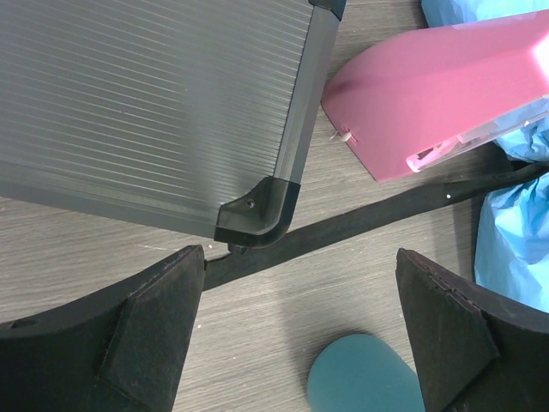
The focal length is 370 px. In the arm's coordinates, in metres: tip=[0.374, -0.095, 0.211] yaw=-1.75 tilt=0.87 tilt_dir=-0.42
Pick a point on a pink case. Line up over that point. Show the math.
Pink case: pixel (418, 94)
Spot straight below the gripper: (260, 230)
Error right in the picture ≈ 0.101 m
Error up in the picture ≈ 0.088 m
Picture right, in the arm's axes = (cos(yaw), sin(yaw)) = (cos(-1.75), sin(-1.75)) = (-0.178, -0.984)
Picture up, in the arm's axes = (-sin(yaw), cos(yaw)) = (0.984, -0.178)
Move = error right * picture right + error up * picture up = 0.101 * (-0.178, -0.984) + 0.088 * (0.984, -0.178) = (0.069, -0.115) m
New position = tip + move = (0.374, -0.095) + (0.069, -0.115) = (0.443, -0.210) m
Length of the move = sqrt(0.069^2 + (-0.115)^2) = 0.134 m
Lined up before moving (within 0.02 m)? 0.134 >= 0.02, so no
